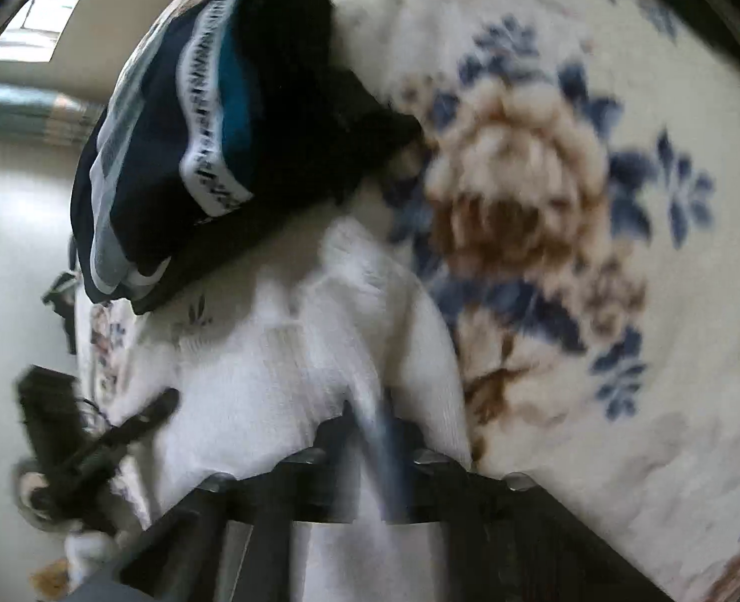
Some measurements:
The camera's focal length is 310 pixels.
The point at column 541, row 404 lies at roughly 12 centimetres from the camera.
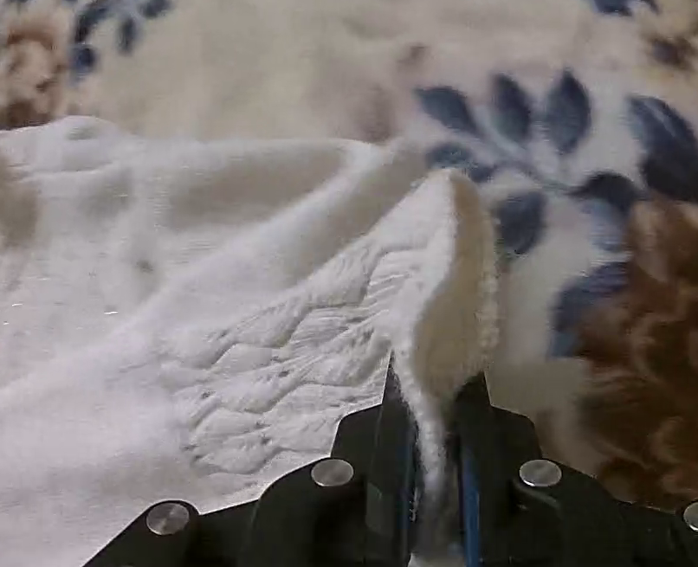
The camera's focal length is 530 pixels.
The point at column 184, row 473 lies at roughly 19 centimetres from the camera.
